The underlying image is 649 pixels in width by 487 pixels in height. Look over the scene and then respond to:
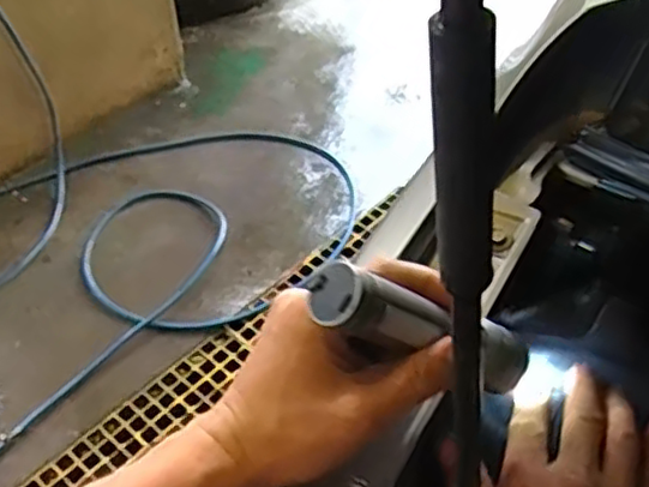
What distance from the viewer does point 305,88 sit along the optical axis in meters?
2.353

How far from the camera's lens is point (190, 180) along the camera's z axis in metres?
2.150

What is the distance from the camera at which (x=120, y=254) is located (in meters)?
1.941

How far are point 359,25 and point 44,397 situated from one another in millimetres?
1457

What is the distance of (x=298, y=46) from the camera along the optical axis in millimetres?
2430

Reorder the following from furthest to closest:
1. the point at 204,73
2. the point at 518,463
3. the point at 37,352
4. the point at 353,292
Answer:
the point at 204,73, the point at 37,352, the point at 518,463, the point at 353,292

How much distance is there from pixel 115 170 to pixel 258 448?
1800 millimetres

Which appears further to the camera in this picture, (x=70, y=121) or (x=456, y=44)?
(x=70, y=121)

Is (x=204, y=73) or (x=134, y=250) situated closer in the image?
(x=134, y=250)

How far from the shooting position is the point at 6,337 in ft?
5.714

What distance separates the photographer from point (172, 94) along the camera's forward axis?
219.3 cm

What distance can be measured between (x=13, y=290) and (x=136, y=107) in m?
0.611

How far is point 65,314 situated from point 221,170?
0.605 m

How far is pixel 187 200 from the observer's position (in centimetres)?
201.1

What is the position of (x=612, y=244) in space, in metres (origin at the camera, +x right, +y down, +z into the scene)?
(0.211, 0.000, 0.569)

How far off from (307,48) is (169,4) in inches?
19.54

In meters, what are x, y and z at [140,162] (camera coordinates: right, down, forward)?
(-0.483, -0.213, 2.094)

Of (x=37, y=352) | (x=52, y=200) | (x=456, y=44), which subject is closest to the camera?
(x=456, y=44)

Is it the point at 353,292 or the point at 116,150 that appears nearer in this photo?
the point at 353,292

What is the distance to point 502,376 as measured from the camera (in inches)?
16.72

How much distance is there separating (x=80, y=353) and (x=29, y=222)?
37.0 cm

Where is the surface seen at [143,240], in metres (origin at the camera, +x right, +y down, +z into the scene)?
(-0.447, -0.007, 1.964)

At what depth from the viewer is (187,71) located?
88.82 inches
